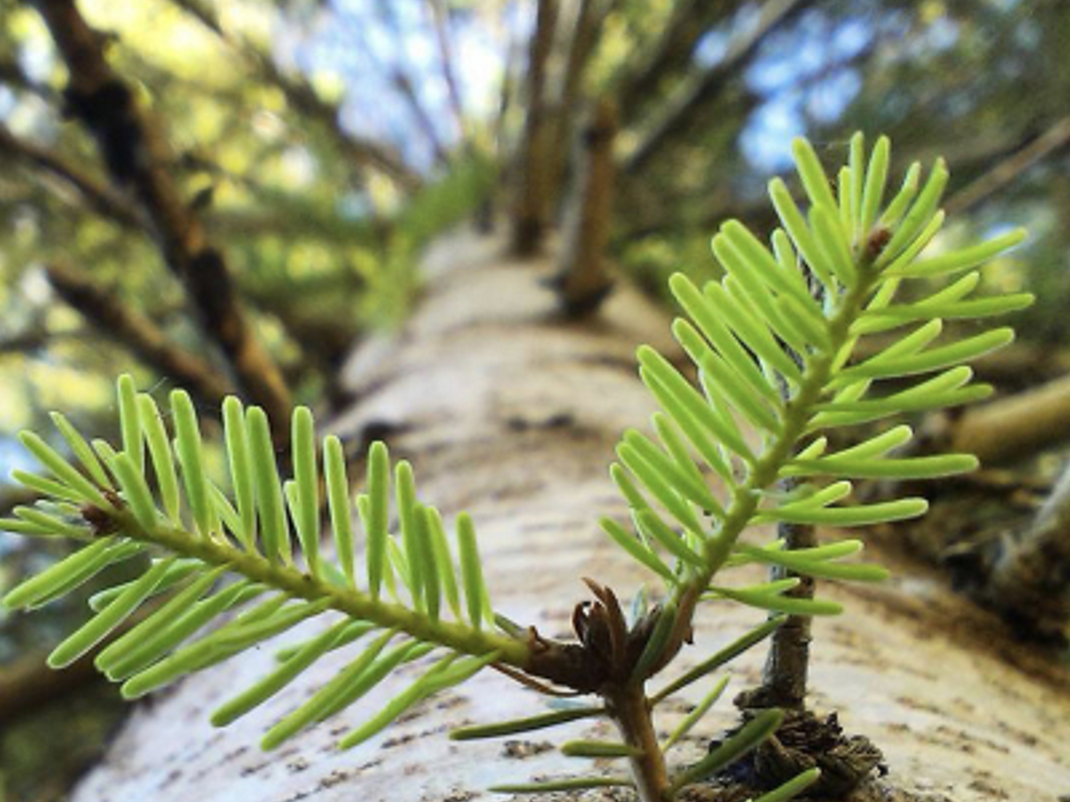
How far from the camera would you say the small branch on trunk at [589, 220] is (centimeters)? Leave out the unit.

82.4

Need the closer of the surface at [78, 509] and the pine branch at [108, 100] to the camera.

surface at [78, 509]

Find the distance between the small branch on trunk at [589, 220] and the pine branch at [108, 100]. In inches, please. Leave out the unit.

11.6

